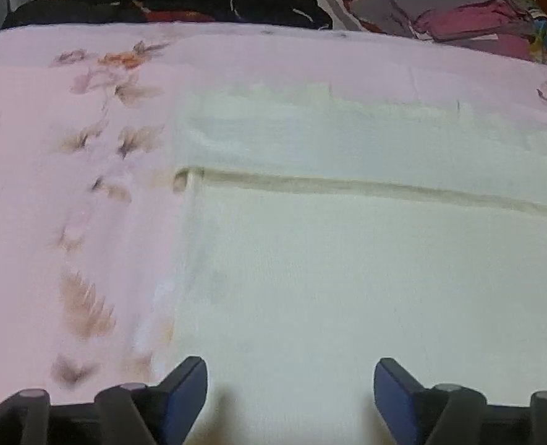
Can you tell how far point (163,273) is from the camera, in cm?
From where the picture was taken, point (163,273) is about 25 centimeters away.
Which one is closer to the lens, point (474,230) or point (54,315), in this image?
Point (474,230) and point (54,315) differ in depth, and the closer of them is point (54,315).
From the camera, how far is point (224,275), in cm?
In this image, the depth of point (224,275) is roughly 25 centimeters.
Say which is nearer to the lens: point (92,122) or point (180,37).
Of point (92,122) and point (180,37), the shallower in depth is point (92,122).
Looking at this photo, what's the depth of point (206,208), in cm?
Relative to the camera, point (206,208) sits at a depth of 30 centimeters.
